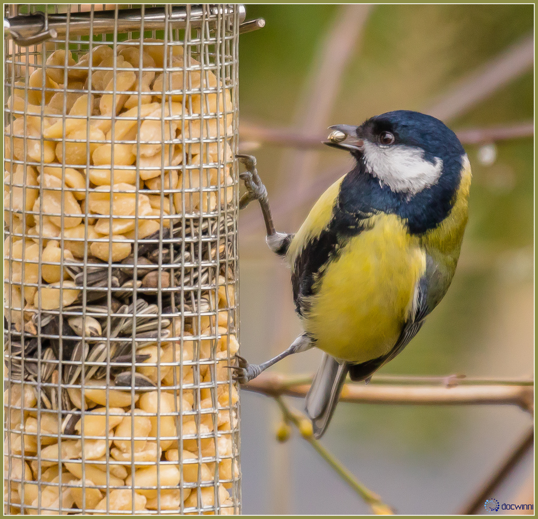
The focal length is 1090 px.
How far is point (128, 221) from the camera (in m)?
0.32
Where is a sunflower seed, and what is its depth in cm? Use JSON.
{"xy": [77, 367], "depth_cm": 32.3}
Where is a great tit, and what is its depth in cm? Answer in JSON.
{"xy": [370, 250], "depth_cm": 37.5}
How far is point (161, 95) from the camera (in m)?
0.32
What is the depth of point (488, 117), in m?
0.48
